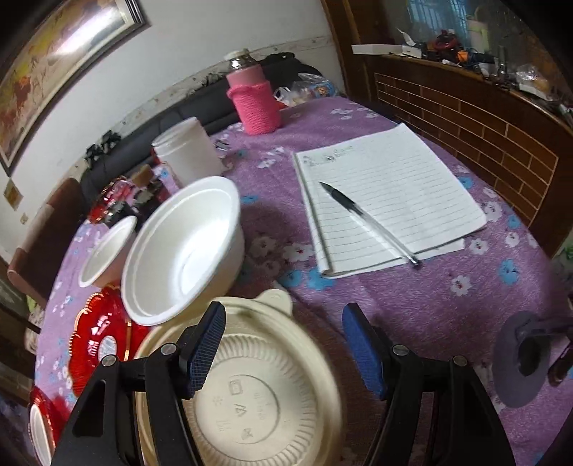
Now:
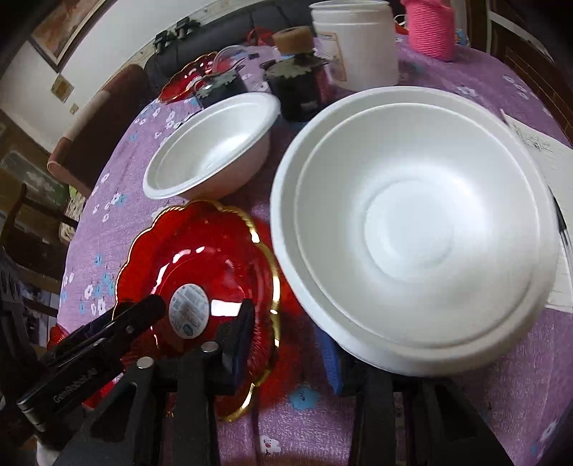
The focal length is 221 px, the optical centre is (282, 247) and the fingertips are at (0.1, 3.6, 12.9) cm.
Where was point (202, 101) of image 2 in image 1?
[108, 225]
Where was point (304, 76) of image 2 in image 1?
[150, 200]
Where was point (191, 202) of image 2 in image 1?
[102, 289]
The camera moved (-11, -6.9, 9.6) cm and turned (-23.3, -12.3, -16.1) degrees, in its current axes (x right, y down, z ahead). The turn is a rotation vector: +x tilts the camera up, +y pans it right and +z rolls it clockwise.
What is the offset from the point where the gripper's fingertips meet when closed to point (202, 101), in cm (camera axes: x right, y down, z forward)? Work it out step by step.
Match in image 1: (108, 225)
Lens distortion: too large to triangulate
Depth ≈ 19.7 cm
Right of the camera ≈ -9.1 cm
Down from the camera ≈ -16.5 cm
Offset = (right, down, depth) − fingertips = (-9.1, -16.5, 19.7) − (0.1, 3.6, 12.9) = (-9.2, -20.1, 6.8) cm
Between the fingers? no
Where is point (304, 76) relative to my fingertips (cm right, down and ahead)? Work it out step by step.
Match in image 1: (150, 200)
Lens distortion: too large to triangulate
Depth ≈ 14.4 cm
Right of the camera ≈ 1.8 cm
Down from the camera ≈ -14.4 cm
Offset = (right, down, depth) − fingertips = (1.8, -14.4, 14.4) − (0.1, 3.6, 12.9) = (1.7, -18.0, 1.5) cm
Between the fingers? no
